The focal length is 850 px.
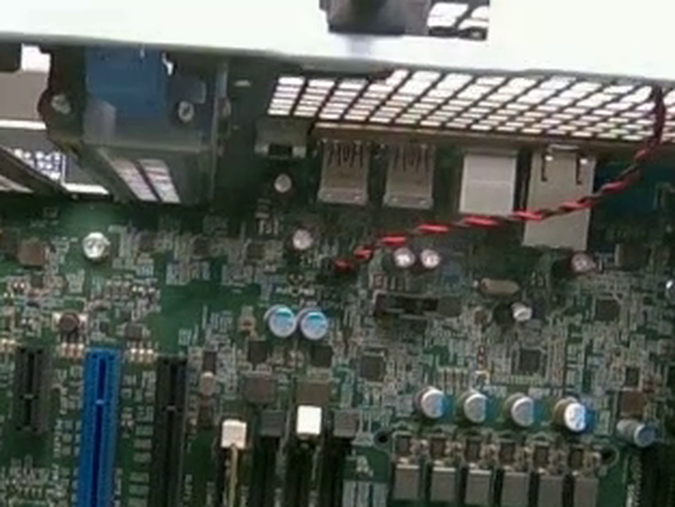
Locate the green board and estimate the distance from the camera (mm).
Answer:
[156,344], 244 mm

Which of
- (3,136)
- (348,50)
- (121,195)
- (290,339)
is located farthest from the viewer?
(290,339)

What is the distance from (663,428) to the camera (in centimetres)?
26.4

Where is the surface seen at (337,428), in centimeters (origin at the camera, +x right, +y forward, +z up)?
(0.0, 23.2, -4.8)

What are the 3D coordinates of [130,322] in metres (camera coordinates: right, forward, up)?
(-0.061, 0.243, -0.020)

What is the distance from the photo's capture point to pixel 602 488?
26.2 centimetres

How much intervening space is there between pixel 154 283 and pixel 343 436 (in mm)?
70

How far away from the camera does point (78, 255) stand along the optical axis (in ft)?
0.79

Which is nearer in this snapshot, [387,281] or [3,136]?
[3,136]

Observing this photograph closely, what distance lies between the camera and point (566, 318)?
10.31 inches

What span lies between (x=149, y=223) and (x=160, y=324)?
1.17 inches

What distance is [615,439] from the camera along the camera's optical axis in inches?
10.35

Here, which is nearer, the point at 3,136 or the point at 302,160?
the point at 3,136

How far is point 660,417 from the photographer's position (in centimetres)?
26.5

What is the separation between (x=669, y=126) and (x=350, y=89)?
0.249 ft

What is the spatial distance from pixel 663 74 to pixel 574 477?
0.17m

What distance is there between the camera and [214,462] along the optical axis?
24.5 cm

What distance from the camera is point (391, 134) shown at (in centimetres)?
22.3
